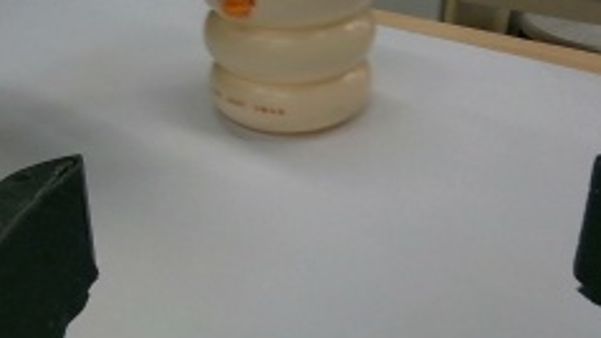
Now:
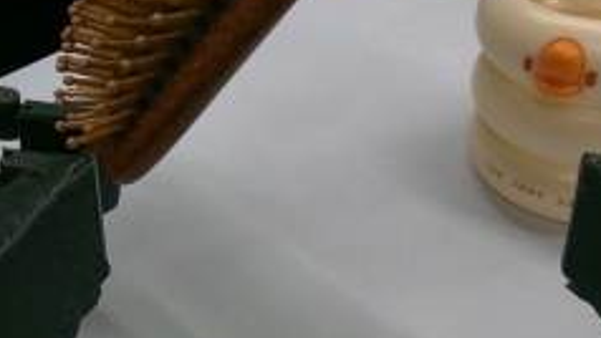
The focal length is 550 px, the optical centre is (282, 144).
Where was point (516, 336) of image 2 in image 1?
[205, 197]
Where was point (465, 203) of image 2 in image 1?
[200, 123]
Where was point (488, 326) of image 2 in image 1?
[186, 192]
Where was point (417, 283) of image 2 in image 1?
[142, 170]
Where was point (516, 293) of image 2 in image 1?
[216, 174]
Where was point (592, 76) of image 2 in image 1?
out of view
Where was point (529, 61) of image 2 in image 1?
out of view
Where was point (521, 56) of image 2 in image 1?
out of view
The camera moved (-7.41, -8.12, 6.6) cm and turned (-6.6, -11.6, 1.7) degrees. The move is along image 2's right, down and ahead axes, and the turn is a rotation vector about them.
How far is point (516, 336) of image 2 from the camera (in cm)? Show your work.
Match in image 1: (205, 197)
Lens distortion: small
With the camera's turn undone = (205, 197) rotated by (6.6, 11.6, -1.7) degrees = (318, 134)
Disparity in y = 134 − 336 = -202 px
Pixels from centre = 134 − 144 = -10 px
Depth = (focal length × move down − pixels from centre × move ahead) / disparity = (550 × (-8.12) − (-10) × 6.6) / (-202) = (-4466 − (-66)) / (-202) = -4400 / (-202) = 21.8 cm
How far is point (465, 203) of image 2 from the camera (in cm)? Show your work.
Match in image 1: (200, 123)
Lens distortion: small
With the camera's turn undone = (200, 123) rotated by (6.6, 11.6, -1.7) degrees = (310, 60)
Disparity in x = 310 − 465 = -155 px
Pixels from centre = 310 − 282 = 28 px
Depth = (focal length × move right − pixels from centre × move ahead) / disparity = (550 × (-7.41) − 28 × 6.6) / (-155) = (-4075.5 − 184.8) / (-155) = -4260.3 / (-155) = 27.5 cm
